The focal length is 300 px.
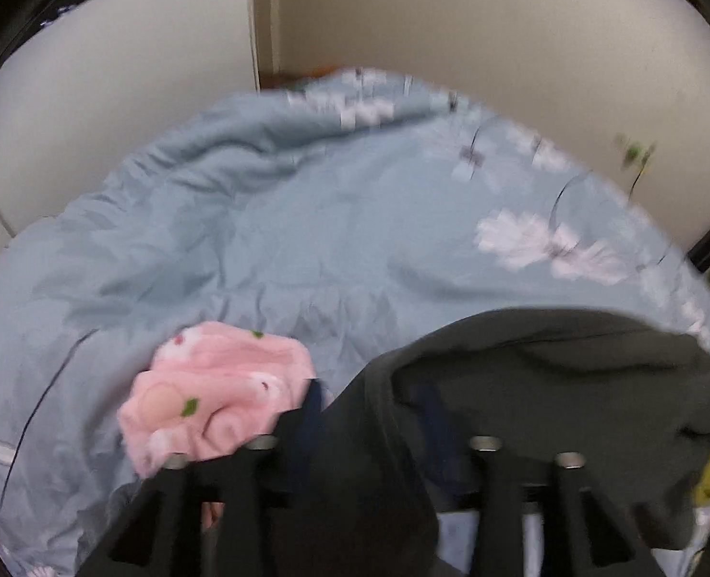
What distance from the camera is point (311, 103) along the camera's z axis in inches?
17.02

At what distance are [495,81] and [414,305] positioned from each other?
166.8 centimetres

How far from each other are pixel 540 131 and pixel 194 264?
175.4 cm

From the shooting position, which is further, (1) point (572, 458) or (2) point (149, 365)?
(2) point (149, 365)

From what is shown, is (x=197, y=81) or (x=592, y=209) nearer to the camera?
(x=592, y=209)

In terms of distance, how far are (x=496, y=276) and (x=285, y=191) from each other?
312mm

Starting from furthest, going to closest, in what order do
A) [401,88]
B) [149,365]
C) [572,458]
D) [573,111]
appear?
1. [573,111]
2. [401,88]
3. [149,365]
4. [572,458]

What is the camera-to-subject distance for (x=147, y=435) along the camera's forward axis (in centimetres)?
14.6

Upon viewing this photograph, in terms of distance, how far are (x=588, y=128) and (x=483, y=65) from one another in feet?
2.203

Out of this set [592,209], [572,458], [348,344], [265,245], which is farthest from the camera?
[592,209]

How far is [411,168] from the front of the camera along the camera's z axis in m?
0.450

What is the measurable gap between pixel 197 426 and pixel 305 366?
90 mm

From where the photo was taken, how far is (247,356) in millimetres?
201

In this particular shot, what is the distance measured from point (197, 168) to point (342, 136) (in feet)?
0.840

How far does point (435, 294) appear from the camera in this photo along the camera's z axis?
0.920 ft

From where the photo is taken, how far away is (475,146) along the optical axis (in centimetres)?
51.1

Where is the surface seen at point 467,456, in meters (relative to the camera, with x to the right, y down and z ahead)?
(0.031, 0.046, 0.068)

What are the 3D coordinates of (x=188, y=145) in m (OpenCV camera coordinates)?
(-0.266, -0.231, 0.376)

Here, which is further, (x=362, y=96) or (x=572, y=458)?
(x=362, y=96)

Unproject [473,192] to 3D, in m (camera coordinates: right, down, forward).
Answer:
(0.188, -0.157, 0.430)

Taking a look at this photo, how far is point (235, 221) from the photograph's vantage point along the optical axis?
0.366 metres

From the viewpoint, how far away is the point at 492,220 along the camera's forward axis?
396mm

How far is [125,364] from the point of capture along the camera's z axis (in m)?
0.167
